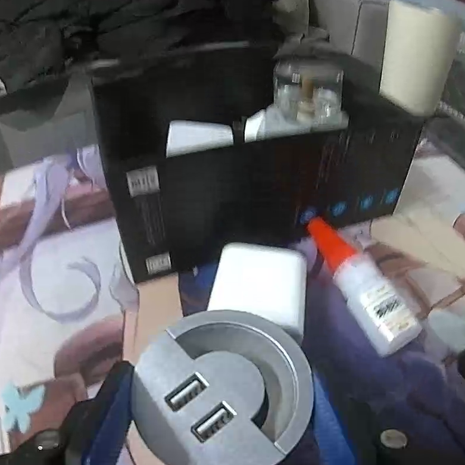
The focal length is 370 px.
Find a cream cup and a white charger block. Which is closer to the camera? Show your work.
Cream cup: at (418, 53), depth ≈ 28.1 cm
White charger block: at (260, 286), depth ≈ 15.9 cm
Compare the depths: 15.9 < 28.1
Closer: white charger block
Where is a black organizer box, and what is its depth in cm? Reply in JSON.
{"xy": [260, 199], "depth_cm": 17.9}
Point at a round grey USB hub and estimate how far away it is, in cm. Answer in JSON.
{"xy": [221, 396], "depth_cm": 10.8}
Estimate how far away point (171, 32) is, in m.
0.696
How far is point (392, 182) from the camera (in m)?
0.204
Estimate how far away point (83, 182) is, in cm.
25.6
